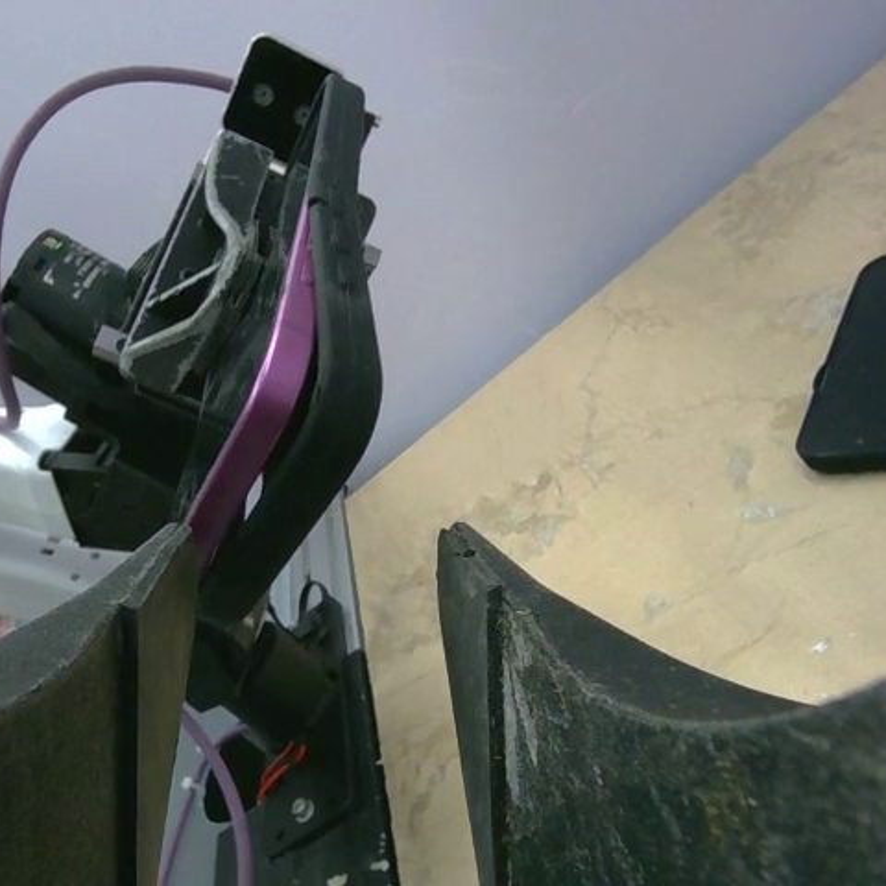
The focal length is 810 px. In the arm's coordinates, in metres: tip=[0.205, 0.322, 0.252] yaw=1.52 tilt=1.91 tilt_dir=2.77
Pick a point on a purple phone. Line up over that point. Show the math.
Purple phone: at (290, 346)
Spot straight below the gripper: (316, 537)
Gap right in the picture ≈ 0.022 m (measured parallel to the ground, though from here the point appears left of the landing spot)
Gap up in the picture ≈ -0.001 m
Picture right, in the arm's axes = (cos(yaw), sin(yaw)) = (cos(1.52), sin(1.52)) = (0.051, 0.999)
Picture up, in the arm's axes = (-sin(yaw), cos(yaw)) = (-0.999, 0.051)
Move = gap right × picture right + gap up × picture up = 0.022 × (0.051, 0.999) + (-0.001) × (-0.999, 0.051) = (0.002, 0.022) m
New position = tip + move = (0.205, 0.322) + (0.002, 0.022) = (0.207, 0.344) m
Length of the move = √(0.002² + 0.022²) = 0.022 m
Lined up already (within 0.02 m)? 0.022 ≥ 0.02, so no
